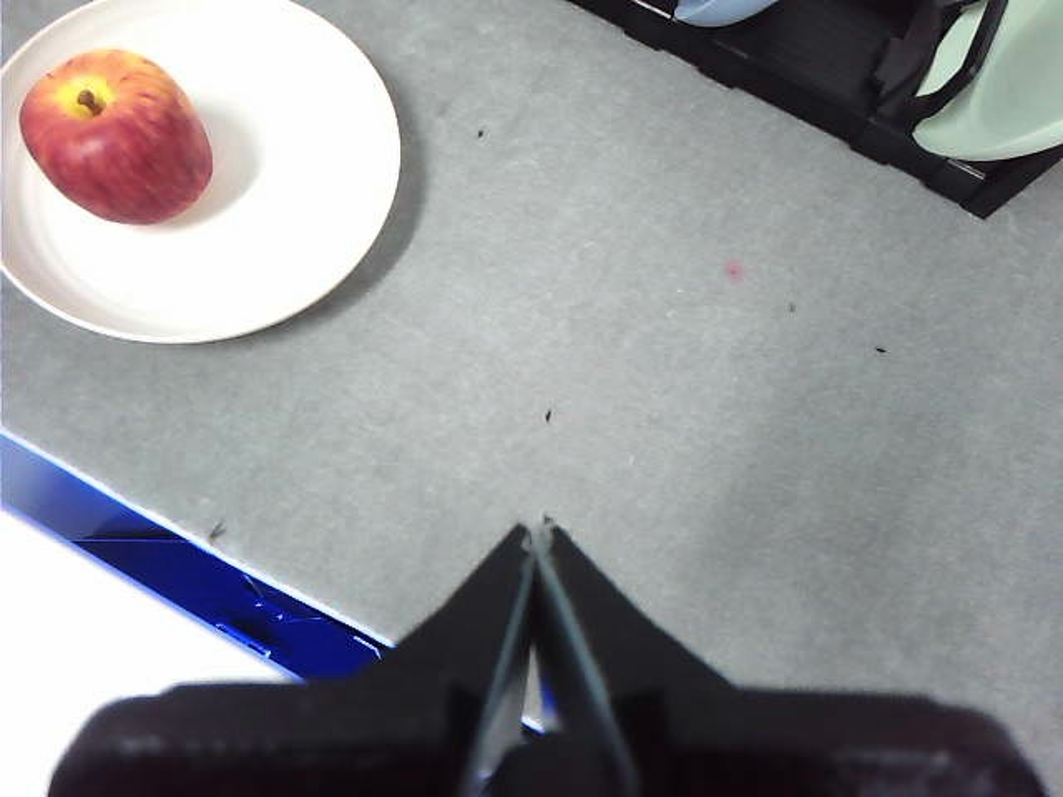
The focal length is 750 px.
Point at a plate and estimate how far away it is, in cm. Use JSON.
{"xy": [283, 183], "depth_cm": 39.1}
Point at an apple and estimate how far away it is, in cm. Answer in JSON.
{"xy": [115, 136], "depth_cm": 30.7}
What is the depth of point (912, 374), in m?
0.408
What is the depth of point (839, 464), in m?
0.388
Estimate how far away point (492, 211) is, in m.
0.403
